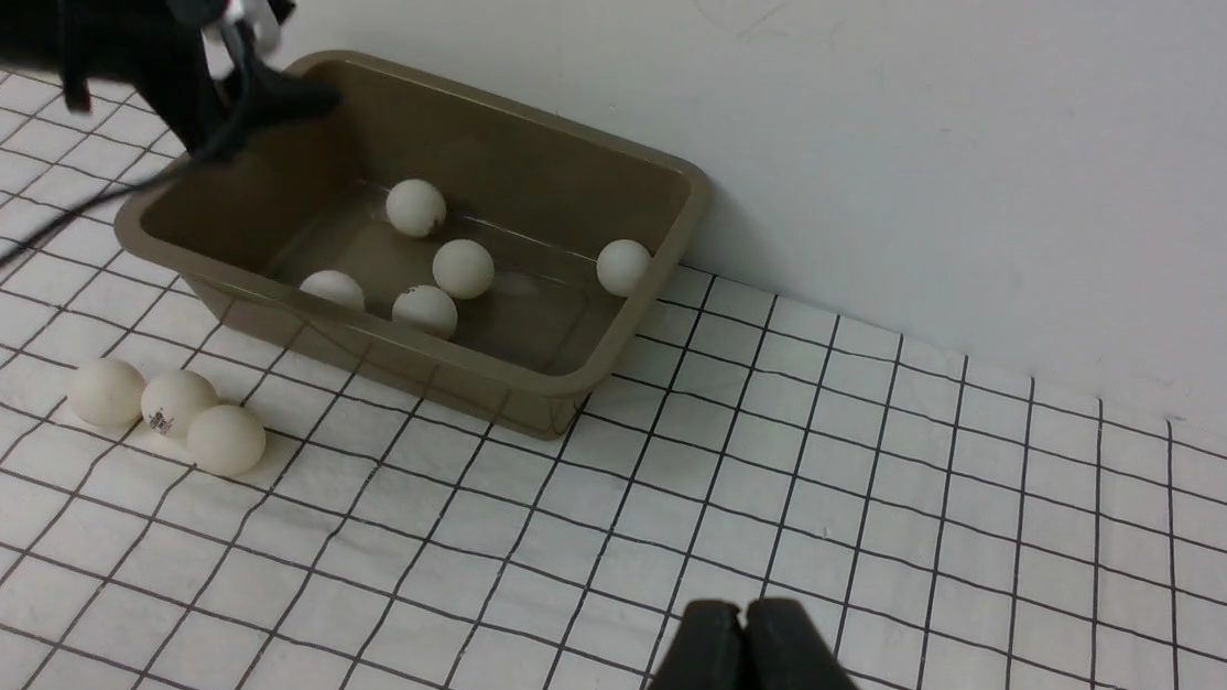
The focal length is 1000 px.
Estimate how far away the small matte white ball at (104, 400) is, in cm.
57.4
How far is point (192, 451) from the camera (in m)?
0.564
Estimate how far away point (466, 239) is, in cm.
73.0
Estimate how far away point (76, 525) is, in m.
0.549
